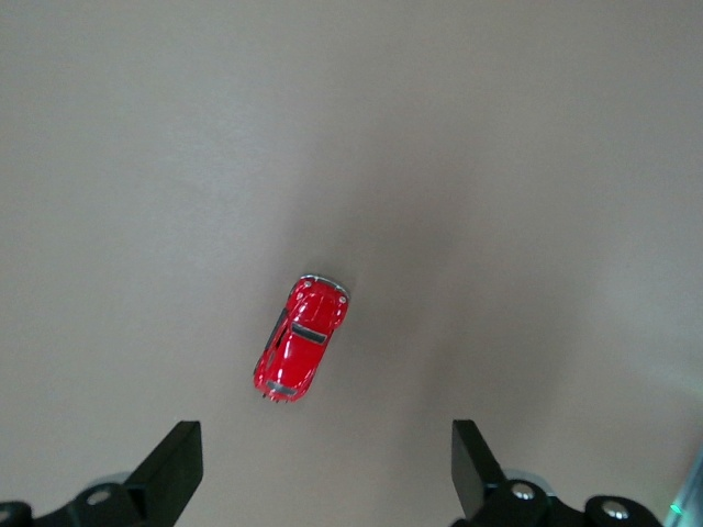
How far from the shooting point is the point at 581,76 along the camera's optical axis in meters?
0.372

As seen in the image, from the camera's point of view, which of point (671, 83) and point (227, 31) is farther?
point (671, 83)

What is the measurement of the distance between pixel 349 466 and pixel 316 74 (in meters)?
0.342

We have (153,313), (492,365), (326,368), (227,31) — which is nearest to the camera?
(227,31)

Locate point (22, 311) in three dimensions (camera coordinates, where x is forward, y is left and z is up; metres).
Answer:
(0.324, 0.256, -0.033)

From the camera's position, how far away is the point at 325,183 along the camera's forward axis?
13.76 inches

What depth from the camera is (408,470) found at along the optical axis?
0.402 meters

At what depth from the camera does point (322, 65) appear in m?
0.335

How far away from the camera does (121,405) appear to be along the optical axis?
1.141ft

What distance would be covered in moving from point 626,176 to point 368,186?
0.246 m

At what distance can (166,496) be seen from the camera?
0.123 meters

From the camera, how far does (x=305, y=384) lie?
346 millimetres

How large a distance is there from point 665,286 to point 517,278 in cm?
16.2

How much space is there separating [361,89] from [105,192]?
0.705 feet

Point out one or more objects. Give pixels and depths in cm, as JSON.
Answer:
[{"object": "red beetle toy", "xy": [303, 338], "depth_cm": 33.9}]

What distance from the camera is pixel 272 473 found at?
380 mm

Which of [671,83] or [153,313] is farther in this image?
[671,83]

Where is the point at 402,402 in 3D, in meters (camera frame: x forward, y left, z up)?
(0.391, -0.044, -0.123)
